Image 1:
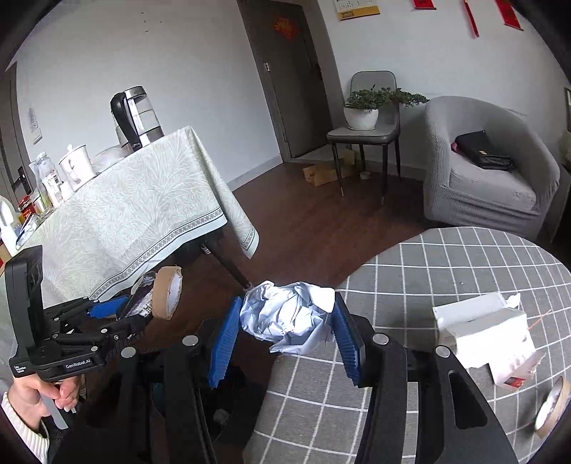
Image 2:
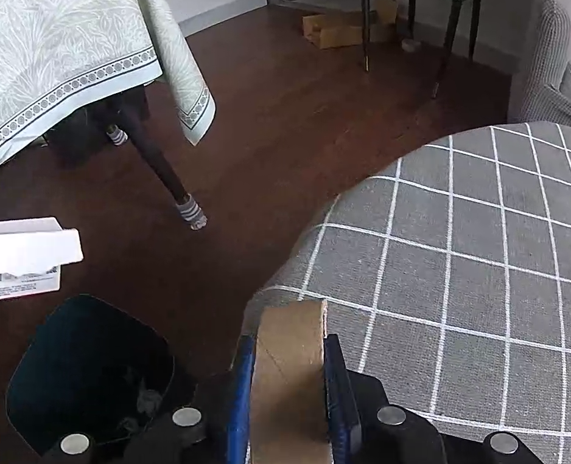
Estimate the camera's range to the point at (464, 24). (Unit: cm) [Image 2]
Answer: 128.9 centimeters.
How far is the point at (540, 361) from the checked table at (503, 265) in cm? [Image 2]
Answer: 5.3 centimeters.
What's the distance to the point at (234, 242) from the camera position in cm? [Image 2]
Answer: 85.8 centimeters.
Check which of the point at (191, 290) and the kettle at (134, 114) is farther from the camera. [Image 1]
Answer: The point at (191, 290).
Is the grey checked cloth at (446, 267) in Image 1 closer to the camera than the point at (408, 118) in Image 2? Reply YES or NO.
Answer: YES.
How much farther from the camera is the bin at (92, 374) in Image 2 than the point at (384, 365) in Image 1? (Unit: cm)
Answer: 47.6 centimeters.
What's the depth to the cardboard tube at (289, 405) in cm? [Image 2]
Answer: 9.7 centimeters.
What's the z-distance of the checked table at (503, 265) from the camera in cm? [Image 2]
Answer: 16.6 centimeters.
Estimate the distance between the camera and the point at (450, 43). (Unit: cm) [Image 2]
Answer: 102.9 centimeters.
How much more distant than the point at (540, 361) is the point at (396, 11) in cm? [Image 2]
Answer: 129.0 centimeters.
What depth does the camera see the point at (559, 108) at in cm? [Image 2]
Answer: 71.3 centimeters.
